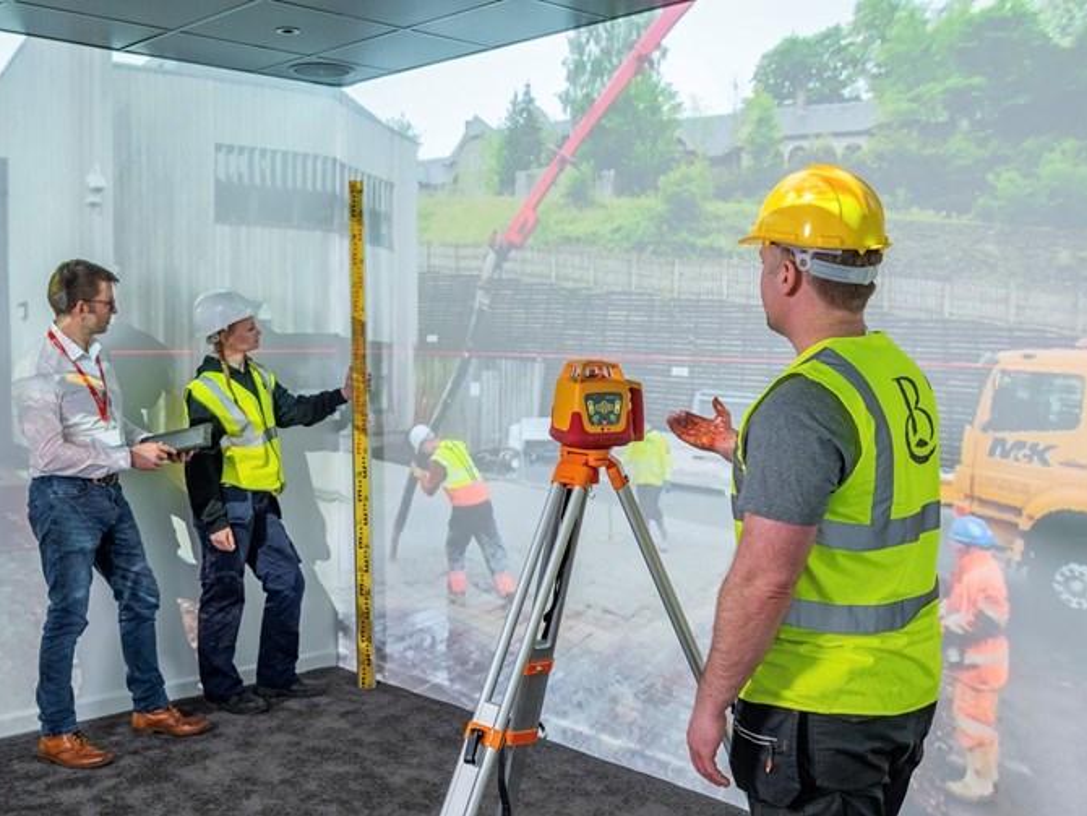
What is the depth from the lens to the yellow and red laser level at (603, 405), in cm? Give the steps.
Opposite edges: (551, 406), (645, 407)
True span across the view ~ 18.9 cm
Span in pixels = sqrt((645 - 551)**2 + (407 - 406)**2) = 94 px
Focal length ~ 1120 px
Distance from the camera = focal length * true span / span in pixels = 1120 * 18.9 / 94 = 225.2 cm
